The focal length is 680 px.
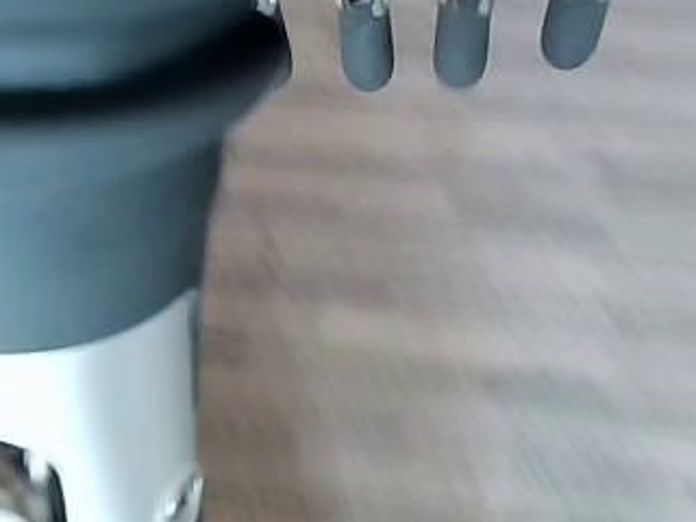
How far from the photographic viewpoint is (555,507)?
49.9 cm

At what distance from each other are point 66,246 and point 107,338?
1.4cm

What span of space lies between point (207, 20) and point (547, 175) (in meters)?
0.55

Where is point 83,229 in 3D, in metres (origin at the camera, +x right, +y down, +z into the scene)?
(-0.024, -0.003, 0.061)

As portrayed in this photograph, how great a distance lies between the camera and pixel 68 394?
0.07 meters

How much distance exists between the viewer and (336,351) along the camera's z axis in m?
0.54

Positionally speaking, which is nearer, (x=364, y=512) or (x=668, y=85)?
(x=364, y=512)

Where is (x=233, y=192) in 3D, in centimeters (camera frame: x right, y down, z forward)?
(-9.7, -5.9, 58.1)

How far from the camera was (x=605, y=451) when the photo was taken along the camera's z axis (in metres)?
0.51

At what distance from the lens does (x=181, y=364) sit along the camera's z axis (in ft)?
0.27

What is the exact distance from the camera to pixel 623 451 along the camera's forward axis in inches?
20.03

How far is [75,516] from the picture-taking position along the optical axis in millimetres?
89

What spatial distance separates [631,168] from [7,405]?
57.3cm

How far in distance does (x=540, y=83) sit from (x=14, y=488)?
58.2 cm

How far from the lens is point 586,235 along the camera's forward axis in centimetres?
55.5

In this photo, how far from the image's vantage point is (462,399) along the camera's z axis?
0.52 meters

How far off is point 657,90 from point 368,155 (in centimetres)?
25.3

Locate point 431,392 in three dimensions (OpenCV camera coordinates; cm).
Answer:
(6.3, 9.8, 52.5)

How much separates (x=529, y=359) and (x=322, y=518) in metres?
0.19

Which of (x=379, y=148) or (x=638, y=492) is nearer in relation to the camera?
(x=638, y=492)
